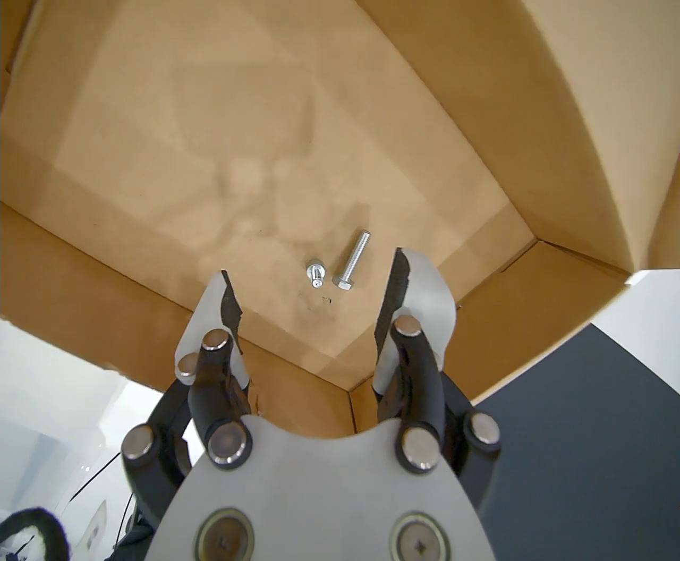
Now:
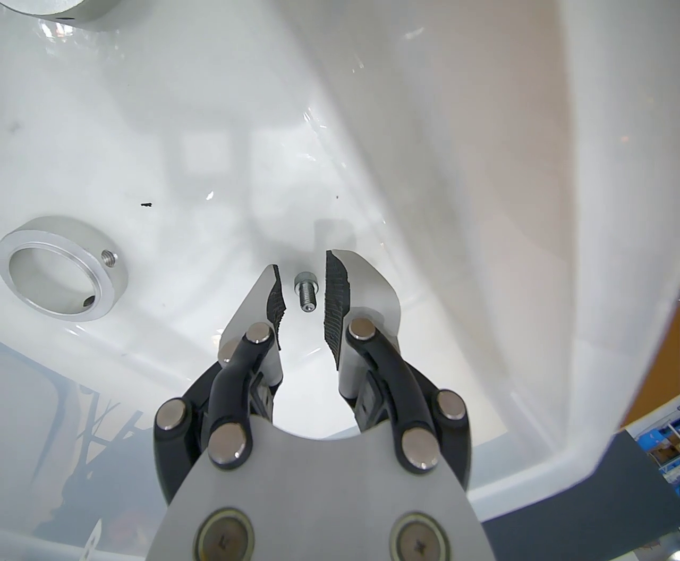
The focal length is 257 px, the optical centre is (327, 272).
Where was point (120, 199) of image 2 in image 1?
out of view
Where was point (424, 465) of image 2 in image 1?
on the gripper
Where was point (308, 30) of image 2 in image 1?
out of view
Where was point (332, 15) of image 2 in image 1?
out of view
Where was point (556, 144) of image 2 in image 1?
[149, 163]
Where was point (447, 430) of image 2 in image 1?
on the gripper
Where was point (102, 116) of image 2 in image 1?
out of view
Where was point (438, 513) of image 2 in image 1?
on the gripper
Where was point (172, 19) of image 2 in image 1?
out of view
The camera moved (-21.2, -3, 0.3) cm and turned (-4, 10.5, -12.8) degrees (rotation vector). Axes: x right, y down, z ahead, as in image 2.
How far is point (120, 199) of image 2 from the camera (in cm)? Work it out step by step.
Same point in image 1: out of view, so can't triangulate
Depth ≈ 10.6 cm
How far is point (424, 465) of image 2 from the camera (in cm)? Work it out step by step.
Same point in image 1: it moves with the camera, so can't triangulate
Depth ≈ 5.2 cm
